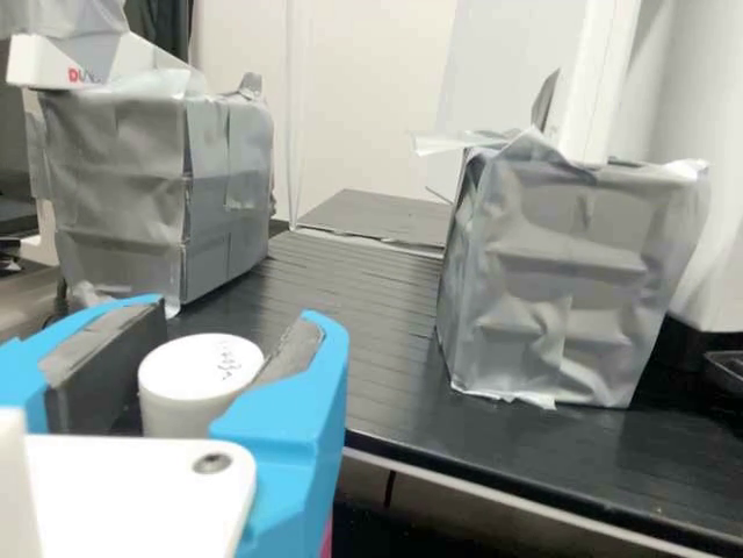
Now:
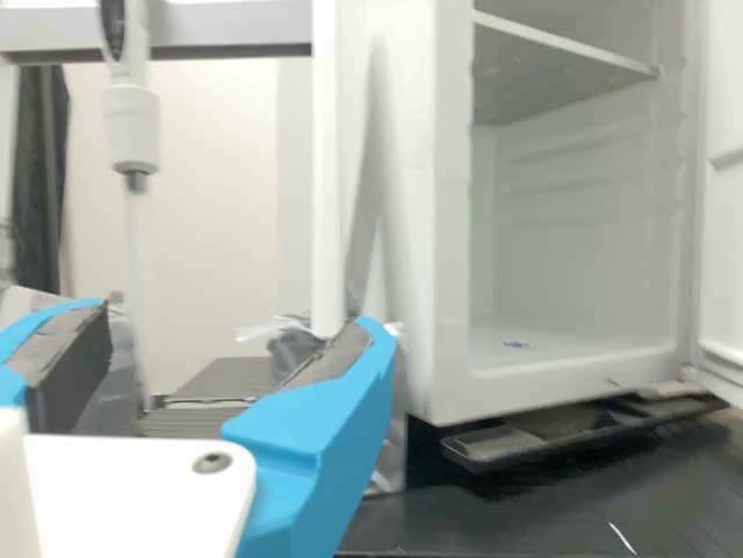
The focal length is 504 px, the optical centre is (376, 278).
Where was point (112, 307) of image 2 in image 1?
[243, 90]
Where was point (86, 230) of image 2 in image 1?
[214, 25]
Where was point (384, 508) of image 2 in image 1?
[610, 431]
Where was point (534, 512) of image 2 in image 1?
out of view
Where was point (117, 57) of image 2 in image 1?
out of view
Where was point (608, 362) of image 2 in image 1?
out of view
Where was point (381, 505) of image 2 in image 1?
[602, 424]
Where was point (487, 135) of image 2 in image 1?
out of view
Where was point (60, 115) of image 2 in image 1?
out of view
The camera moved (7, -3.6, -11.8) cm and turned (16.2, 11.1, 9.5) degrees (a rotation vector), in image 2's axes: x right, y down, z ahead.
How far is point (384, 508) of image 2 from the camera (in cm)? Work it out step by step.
Same point in image 1: (610, 431)
Lens distortion: small
With the camera's turn undone = (610, 431) rotated by (-16.2, -11.1, -9.5) degrees = (555, 549)
Shift in x = 555 - 384 = 171 px
Pixels from centre = 555 - 376 = 179 px
Depth = (focal length · move right - pixels from centre · move ahead) / shift = (504 · 7 - 179 · (-11.8)) / 171 = (3528 - (-2112.2)) / 171 = 5640.2 / 171 = 33.0 cm
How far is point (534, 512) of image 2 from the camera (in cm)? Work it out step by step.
Same point in image 1: out of view, so can't triangulate
Depth by eye ≈ 32.9 cm
